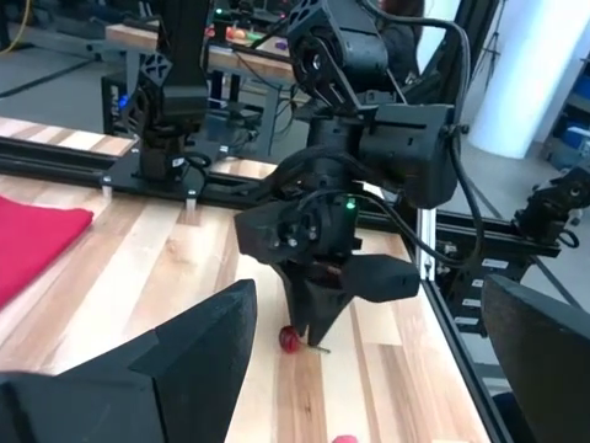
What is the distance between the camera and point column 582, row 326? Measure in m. The depth is 0.068 m.
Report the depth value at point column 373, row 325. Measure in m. Depth: 0.419 m.
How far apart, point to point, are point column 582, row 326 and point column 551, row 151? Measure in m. ~4.854 m
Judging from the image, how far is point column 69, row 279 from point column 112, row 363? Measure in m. roughly 0.391 m
